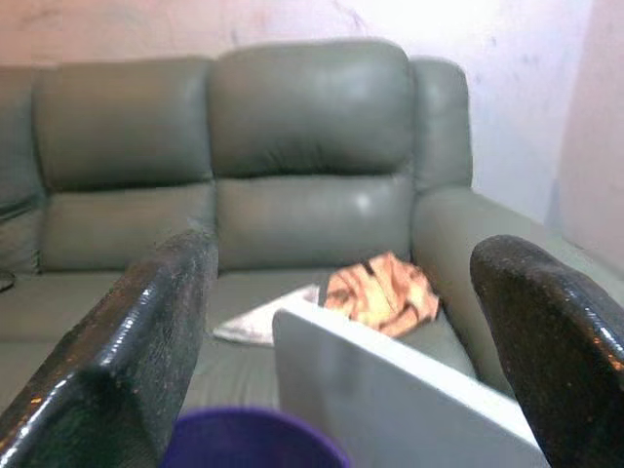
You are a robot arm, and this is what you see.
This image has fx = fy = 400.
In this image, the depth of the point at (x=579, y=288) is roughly 0.068 m.
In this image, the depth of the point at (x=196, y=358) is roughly 0.085 m.
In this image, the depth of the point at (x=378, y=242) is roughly 0.951 m.
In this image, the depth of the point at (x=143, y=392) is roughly 0.062 m.
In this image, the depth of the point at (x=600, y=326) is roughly 0.061 m.
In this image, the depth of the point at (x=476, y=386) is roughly 0.340 m.
